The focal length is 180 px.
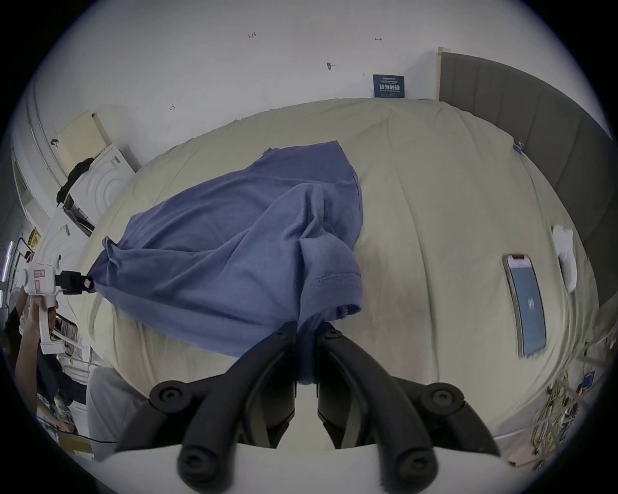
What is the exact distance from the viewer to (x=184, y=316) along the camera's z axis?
17.6 cm

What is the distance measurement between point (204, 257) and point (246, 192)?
0.414 ft

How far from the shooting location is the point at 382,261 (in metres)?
0.197

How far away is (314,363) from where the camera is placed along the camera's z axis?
0.088 m

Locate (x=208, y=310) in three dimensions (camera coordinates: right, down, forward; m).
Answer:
(-0.113, 0.071, 0.177)

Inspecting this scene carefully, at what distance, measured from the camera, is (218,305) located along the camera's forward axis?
173 mm

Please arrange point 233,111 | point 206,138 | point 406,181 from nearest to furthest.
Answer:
1. point 406,181
2. point 206,138
3. point 233,111

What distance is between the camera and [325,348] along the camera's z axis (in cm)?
7.8

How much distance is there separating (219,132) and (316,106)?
1.548 ft

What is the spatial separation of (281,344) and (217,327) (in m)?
0.123

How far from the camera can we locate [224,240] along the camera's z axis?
0.233 m

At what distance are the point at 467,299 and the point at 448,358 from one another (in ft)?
0.225

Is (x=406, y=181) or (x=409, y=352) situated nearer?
(x=409, y=352)

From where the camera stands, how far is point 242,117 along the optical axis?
849mm

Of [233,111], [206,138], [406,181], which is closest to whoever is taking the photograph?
[406,181]

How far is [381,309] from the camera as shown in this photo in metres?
0.168

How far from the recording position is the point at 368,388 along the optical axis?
49 mm

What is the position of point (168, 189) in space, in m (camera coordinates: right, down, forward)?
(-0.436, -0.180, 0.437)

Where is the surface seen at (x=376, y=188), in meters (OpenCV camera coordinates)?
(0.104, -0.090, 0.260)

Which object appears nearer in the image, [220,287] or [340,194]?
[220,287]

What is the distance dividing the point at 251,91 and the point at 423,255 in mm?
1108

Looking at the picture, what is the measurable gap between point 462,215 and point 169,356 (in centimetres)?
45.2

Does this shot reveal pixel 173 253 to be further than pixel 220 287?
Yes
